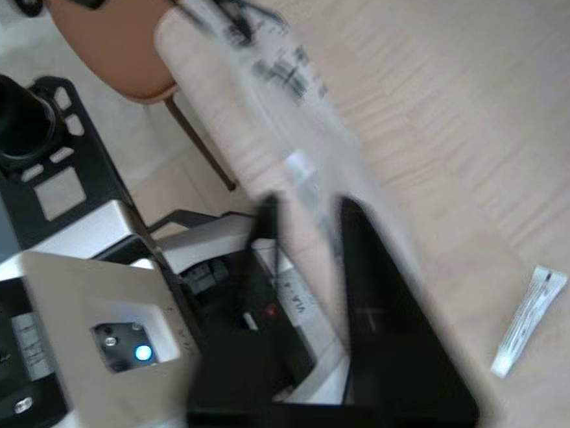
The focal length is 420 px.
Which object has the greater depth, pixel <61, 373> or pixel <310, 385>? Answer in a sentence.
Of the pair pixel <61, 373> and pixel <310, 385>, the one farther out is pixel <310, 385>.
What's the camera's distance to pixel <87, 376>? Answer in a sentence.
The photo places pixel <87, 376> at a depth of 269 mm.
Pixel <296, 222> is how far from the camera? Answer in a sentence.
The depth of pixel <296, 222> is 322 mm.
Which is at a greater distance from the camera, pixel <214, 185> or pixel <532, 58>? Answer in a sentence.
Given pixel <214, 185> and pixel <532, 58>, the farther one from the lens is pixel <214, 185>.
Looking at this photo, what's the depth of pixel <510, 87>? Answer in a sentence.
The estimated depth of pixel <510, 87> from the camera is 305 mm.
